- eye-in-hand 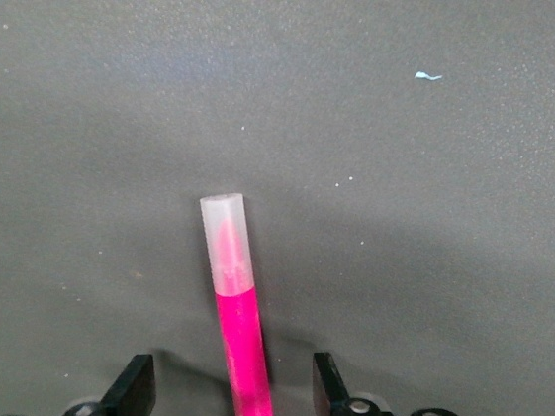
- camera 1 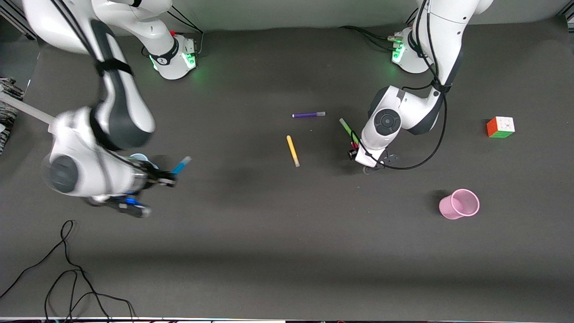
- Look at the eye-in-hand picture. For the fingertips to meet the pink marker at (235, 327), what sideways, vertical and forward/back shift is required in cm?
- Right 0.2 centimeters, up 3.2 centimeters, back 1.7 centimeters
